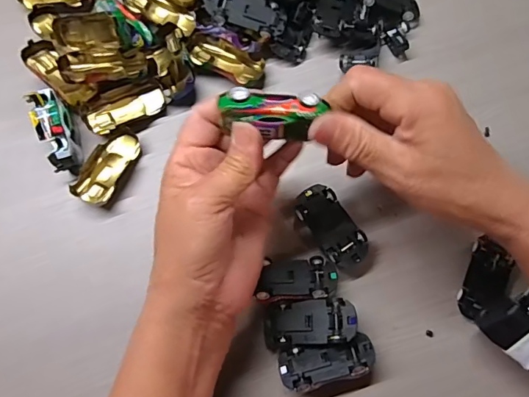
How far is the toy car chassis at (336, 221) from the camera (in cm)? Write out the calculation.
Edges: (304, 190), (359, 264)
True span ~ 6.9 cm
Apparent span = sqrt((359 - 304)**2 + (264 - 190)**2) = 92 px
Focal length ~ 450 px
Depth = focal length * true span / apparent span = 450 * 6.9 / 92 = 33.8 cm
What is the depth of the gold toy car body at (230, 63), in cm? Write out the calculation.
Edges: (187, 43), (265, 78)
True span ~ 7.0 cm
Apparent span = sqrt((265 - 187)**2 + (78 - 43)**2) = 85 px
Depth = focal length * true span / apparent span = 450 * 7.0 / 85 = 37.1 cm
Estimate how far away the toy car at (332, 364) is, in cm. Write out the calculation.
Edges: (280, 377), (375, 356)
True span ~ 6.8 cm
Apparent span = sqrt((375 - 280)**2 + (377 - 356)**2) = 97 px
Depth = focal length * true span / apparent span = 450 * 6.8 / 97 = 31.5 cm
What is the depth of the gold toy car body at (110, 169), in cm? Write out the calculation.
Edges: (129, 132), (84, 202)
True span ~ 6.5 cm
Apparent span = sqrt((129 - 84)**2 + (202 - 132)**2) = 83 px
Depth = focal length * true span / apparent span = 450 * 6.5 / 83 = 35.2 cm
